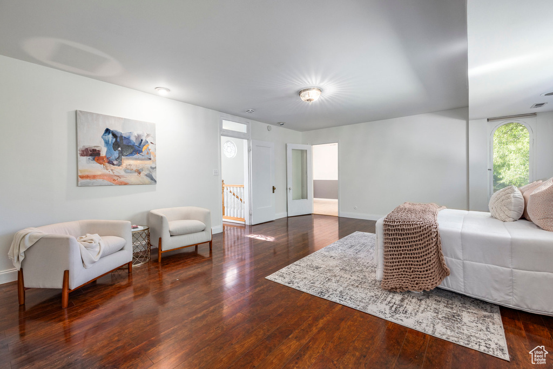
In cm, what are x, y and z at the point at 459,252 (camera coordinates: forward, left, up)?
(210, -161, -60)

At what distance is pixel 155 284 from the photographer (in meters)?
2.61

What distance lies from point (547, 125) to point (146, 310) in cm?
690

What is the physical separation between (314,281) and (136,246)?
2758 mm

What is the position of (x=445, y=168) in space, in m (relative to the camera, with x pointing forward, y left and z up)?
(5.19, -3.68, 0.34)

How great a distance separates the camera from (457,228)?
2.18 metres

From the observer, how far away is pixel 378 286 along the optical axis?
2467 mm

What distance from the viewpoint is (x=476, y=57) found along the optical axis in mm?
2287

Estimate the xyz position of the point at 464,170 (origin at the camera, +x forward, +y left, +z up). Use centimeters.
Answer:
(498, -392, 28)

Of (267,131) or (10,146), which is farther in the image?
(267,131)

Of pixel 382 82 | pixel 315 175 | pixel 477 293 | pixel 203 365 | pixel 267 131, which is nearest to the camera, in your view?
pixel 203 365

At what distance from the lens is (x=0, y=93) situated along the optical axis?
2.63 m

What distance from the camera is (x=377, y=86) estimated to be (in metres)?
3.67

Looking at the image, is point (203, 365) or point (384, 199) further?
point (384, 199)

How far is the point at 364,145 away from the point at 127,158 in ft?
17.3

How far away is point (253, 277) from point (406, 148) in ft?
15.8

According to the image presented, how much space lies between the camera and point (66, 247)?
7.16 feet

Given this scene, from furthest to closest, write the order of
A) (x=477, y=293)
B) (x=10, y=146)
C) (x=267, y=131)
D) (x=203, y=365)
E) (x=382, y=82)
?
(x=267, y=131)
(x=382, y=82)
(x=10, y=146)
(x=477, y=293)
(x=203, y=365)

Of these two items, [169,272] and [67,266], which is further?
[169,272]

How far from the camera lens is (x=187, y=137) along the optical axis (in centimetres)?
442

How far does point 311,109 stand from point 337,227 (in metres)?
2.61

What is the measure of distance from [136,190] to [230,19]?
287 cm

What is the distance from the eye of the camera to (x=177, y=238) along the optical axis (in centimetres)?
345
